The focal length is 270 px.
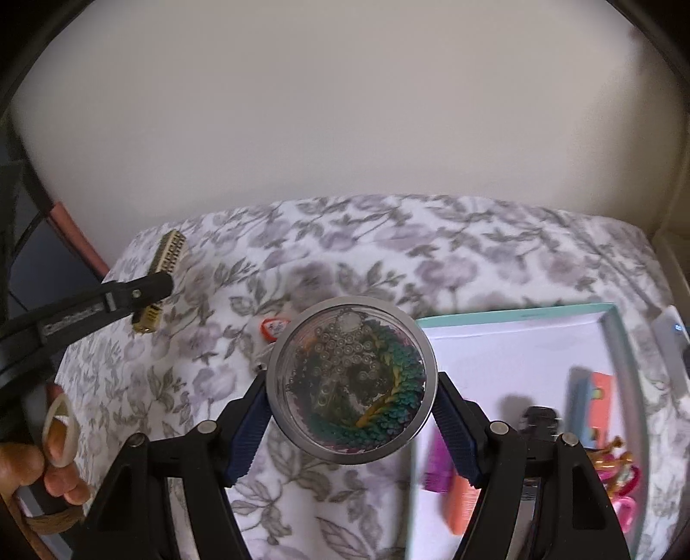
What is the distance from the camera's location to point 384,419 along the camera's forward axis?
92 millimetres

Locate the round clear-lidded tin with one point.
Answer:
[350,379]

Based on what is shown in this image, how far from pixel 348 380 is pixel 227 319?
0.850 feet

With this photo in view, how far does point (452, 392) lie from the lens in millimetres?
90

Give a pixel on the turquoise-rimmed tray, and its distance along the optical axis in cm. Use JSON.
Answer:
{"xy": [517, 312], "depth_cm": 20.3}

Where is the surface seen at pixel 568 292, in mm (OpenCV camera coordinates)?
(246, -13, 225)

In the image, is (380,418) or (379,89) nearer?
(380,418)

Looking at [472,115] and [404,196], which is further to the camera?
[404,196]

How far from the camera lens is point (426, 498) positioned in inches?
6.19

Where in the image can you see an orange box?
(601, 406)

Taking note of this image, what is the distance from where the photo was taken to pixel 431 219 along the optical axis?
33.1 centimetres

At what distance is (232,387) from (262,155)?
1.225ft

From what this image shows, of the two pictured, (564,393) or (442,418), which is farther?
(564,393)

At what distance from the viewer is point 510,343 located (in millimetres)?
213

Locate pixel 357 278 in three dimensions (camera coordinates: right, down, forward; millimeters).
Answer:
(9, -29, 300)

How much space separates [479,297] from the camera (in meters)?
0.250

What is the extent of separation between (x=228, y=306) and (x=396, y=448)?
300 mm

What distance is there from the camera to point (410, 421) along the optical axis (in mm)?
89

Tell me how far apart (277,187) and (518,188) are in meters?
0.408

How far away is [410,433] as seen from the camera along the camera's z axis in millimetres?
87
